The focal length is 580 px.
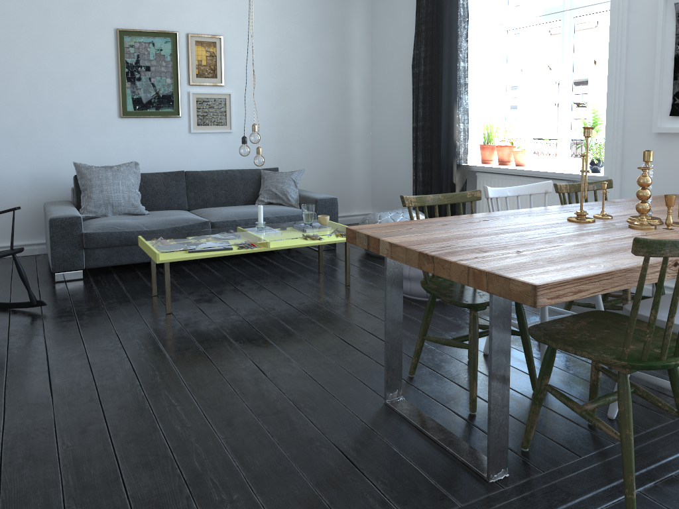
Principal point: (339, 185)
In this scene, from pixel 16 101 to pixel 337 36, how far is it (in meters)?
3.24

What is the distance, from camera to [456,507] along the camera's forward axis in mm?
1735

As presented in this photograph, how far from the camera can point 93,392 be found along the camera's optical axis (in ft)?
8.19

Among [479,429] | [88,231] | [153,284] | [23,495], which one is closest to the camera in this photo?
[23,495]

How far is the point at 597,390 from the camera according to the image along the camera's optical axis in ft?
7.08

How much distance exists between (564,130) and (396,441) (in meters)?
3.58

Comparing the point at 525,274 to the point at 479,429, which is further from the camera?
the point at 479,429

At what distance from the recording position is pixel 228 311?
358cm

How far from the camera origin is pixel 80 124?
5.29 meters

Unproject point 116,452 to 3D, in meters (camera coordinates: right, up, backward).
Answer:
(-0.78, -0.93, -2.04)

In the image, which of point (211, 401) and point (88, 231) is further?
point (88, 231)

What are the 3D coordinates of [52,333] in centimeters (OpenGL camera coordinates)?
(-158, -82, -322)

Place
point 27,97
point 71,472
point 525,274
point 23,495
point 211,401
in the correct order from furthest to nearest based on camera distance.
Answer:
point 27,97 > point 211,401 > point 71,472 > point 23,495 > point 525,274

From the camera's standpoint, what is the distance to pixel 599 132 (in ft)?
14.6

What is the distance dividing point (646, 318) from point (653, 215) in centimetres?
76

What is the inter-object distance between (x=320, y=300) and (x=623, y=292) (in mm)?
1801

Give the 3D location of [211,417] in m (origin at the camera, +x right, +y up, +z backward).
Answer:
(-0.50, -0.91, -2.28)

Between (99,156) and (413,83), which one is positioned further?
(413,83)

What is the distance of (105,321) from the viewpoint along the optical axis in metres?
3.42

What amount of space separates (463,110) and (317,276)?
1.98m

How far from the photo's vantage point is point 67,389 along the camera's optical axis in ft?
8.29

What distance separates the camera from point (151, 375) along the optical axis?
8.74 ft

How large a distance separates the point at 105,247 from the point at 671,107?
402cm
